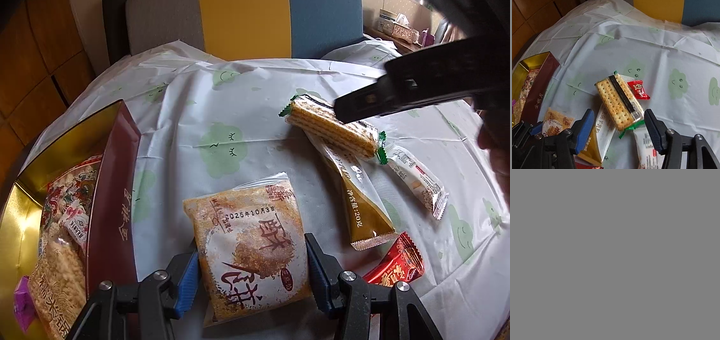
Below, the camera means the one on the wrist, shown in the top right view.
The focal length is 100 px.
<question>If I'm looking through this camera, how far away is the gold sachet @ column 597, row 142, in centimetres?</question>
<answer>14.5 centimetres, roughly.</answer>
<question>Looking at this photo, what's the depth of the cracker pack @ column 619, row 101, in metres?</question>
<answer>It's 0.158 metres away.</answer>
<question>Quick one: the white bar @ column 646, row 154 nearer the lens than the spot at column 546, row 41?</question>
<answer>Yes.</answer>
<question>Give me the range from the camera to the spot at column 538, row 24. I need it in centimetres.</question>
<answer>Its depth is about 70.5 centimetres.</answer>
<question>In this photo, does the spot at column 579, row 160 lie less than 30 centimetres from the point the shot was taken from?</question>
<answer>Yes.</answer>
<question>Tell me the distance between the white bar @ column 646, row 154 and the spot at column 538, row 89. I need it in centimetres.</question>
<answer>approx 25.9 centimetres</answer>
